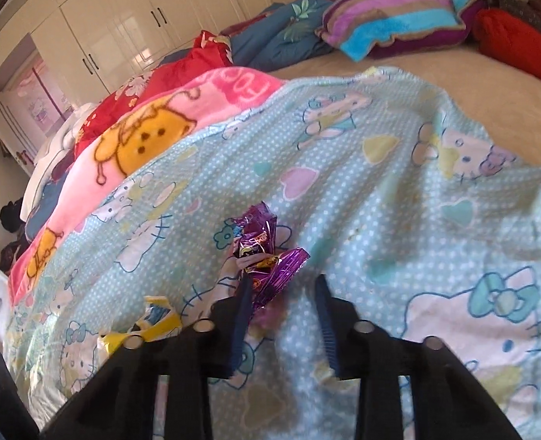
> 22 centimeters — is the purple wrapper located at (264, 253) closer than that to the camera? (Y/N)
Y.
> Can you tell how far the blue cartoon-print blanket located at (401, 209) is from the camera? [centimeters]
13.0 centimeters.
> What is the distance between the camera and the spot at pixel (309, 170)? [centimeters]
18.5 centimeters.
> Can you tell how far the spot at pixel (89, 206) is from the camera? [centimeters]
34.5 centimeters.
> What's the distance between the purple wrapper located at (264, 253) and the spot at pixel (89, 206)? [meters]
0.396 meters.
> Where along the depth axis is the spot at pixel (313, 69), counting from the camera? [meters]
0.440 meters.
